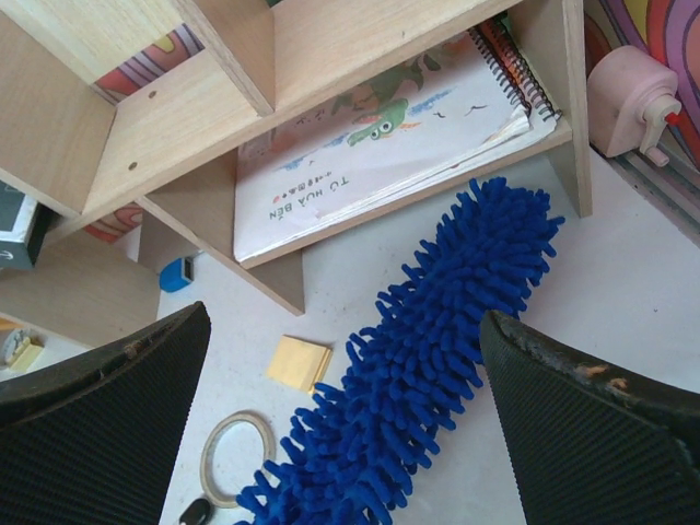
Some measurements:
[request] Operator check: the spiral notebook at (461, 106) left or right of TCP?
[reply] right
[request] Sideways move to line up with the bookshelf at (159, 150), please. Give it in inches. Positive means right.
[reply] -6
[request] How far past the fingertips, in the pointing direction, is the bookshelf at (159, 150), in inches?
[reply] 8
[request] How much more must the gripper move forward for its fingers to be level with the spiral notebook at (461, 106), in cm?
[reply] 25
